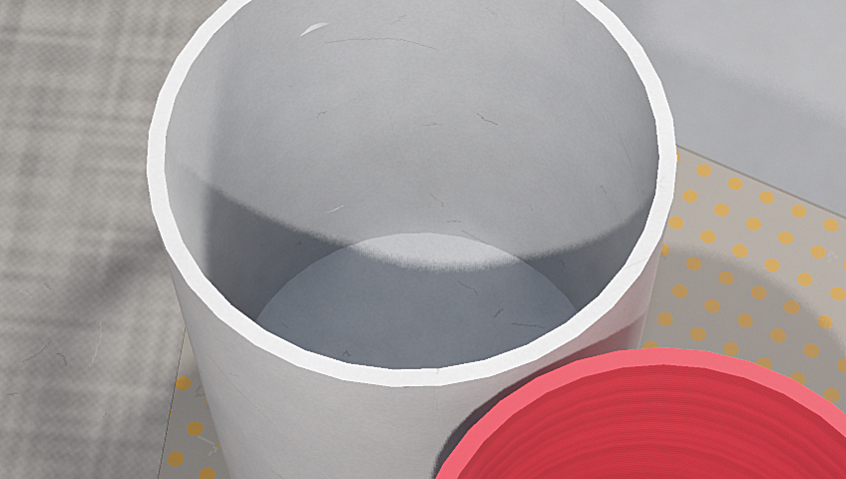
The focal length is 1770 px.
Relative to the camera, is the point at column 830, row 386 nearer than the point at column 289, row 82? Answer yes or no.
no
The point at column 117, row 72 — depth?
approx. 44.8 centimetres
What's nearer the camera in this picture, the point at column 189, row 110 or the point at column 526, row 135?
the point at column 189, row 110
